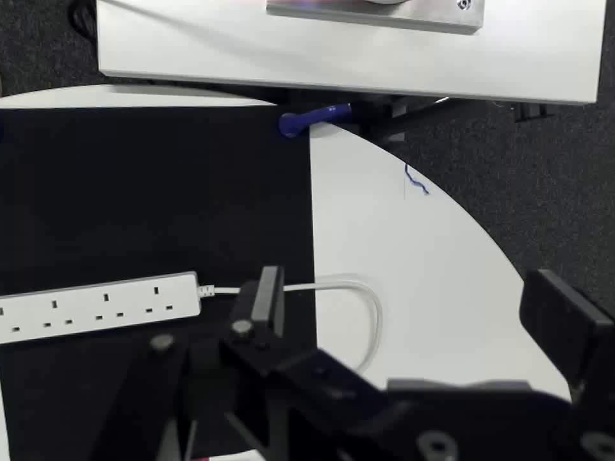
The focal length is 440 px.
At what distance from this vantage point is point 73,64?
119.1 cm

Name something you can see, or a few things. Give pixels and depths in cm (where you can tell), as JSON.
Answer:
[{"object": "extension cable", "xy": [97, 307]}, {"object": "black mat", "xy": [136, 205], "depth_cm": 51.2}]

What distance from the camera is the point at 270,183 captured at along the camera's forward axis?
53.4cm

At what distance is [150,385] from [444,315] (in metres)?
0.55

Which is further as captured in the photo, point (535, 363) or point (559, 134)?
point (559, 134)

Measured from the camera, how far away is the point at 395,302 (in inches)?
22.80

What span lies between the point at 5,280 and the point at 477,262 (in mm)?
579

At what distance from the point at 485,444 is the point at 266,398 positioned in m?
0.04

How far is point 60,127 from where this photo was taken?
49.0 centimetres

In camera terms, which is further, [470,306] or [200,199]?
[470,306]

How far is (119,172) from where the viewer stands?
50.5 cm

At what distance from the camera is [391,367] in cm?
58.8

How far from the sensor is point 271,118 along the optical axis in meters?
0.53

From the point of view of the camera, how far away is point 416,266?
1.899ft

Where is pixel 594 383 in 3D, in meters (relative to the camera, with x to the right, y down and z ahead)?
(0.059, 0.032, 0.089)

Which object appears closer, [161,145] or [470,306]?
[161,145]

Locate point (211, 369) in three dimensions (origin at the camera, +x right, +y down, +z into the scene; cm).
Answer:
(-2.4, 3.5, 11.1)

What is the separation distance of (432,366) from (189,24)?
524 mm
